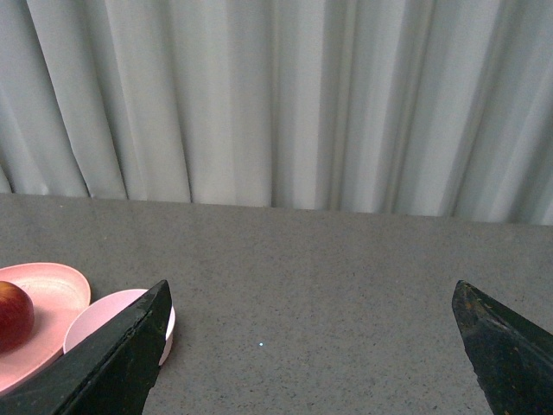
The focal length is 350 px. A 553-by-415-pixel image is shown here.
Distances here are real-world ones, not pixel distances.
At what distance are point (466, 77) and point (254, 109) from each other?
1.214 feet

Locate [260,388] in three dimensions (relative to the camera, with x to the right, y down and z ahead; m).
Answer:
(-0.018, 0.197, 0.380)

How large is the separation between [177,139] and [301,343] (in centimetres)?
45.4

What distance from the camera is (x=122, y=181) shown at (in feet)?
2.47

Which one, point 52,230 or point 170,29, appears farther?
point 52,230

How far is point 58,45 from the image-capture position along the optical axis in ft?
1.90

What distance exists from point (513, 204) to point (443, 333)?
38.9 cm

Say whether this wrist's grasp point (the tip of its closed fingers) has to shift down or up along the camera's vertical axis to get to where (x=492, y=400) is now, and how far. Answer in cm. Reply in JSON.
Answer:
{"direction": "down", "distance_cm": 2.5}

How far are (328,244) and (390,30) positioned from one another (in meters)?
0.37

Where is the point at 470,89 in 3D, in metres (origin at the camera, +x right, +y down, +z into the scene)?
(0.333, -0.210, 0.586)

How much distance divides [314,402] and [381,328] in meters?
0.14

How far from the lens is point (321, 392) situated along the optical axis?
0.38 meters

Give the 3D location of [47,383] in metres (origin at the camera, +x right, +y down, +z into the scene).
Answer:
(-0.042, 0.031, 0.062)

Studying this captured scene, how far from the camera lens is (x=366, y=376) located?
0.39 metres

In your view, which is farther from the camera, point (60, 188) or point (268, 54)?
point (60, 188)

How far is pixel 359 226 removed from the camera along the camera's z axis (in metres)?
0.67

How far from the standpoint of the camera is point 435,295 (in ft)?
1.65

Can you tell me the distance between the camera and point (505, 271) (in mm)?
552

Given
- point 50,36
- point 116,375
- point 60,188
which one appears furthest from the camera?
point 60,188

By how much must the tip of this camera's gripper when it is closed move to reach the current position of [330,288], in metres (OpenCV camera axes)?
(0.073, 0.093, 0.418)

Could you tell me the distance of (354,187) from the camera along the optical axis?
0.72 meters

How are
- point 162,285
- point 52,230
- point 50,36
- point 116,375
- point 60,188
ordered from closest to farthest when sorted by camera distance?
point 116,375 → point 162,285 → point 50,36 → point 52,230 → point 60,188

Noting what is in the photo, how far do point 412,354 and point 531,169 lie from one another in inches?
18.73

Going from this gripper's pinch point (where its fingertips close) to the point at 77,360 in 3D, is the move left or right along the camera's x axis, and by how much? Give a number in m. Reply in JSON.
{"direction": "left", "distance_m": 0.047}

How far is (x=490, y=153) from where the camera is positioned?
655 millimetres

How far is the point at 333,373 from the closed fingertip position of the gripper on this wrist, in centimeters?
34.4

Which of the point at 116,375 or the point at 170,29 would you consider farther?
the point at 170,29
